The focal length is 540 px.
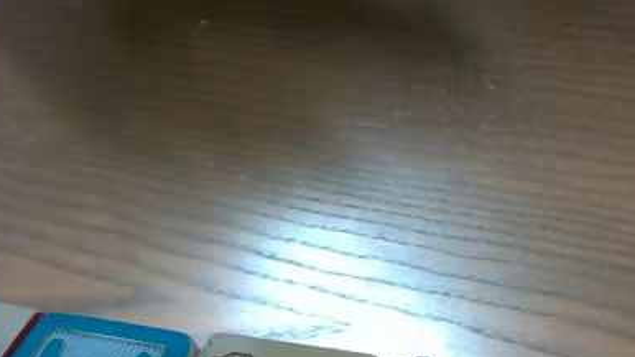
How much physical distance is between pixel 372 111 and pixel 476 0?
0.052 metres

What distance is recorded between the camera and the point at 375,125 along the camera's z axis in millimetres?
196

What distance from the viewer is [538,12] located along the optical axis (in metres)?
0.174

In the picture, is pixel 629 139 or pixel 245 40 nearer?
pixel 629 139

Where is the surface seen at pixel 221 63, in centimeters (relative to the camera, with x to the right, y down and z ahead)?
(-3.4, -4.2, 20.7)

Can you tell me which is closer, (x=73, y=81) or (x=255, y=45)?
(x=255, y=45)

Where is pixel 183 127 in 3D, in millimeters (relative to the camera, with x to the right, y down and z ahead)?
(-50, -19, 216)

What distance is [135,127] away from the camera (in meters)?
0.221

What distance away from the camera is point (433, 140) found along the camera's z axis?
0.191 meters

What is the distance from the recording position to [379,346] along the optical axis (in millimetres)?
211

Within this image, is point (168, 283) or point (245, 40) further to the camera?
point (168, 283)

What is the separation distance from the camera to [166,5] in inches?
8.20

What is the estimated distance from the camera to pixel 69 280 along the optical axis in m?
0.243

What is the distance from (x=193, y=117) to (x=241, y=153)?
0.023 metres

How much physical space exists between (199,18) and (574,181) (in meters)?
0.148

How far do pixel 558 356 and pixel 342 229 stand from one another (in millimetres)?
98

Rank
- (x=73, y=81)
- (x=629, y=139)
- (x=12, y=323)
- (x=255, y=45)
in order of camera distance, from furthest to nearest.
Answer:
1. (x=73, y=81)
2. (x=255, y=45)
3. (x=629, y=139)
4. (x=12, y=323)

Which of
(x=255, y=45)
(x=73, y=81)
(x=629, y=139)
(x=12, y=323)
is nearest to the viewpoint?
(x=12, y=323)

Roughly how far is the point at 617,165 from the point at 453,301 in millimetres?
79

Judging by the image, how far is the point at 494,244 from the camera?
0.192 meters

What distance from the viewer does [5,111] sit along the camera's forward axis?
23.4 centimetres

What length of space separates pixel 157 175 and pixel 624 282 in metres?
0.184

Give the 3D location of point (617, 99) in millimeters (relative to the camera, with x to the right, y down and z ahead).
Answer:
(103, -27, 172)
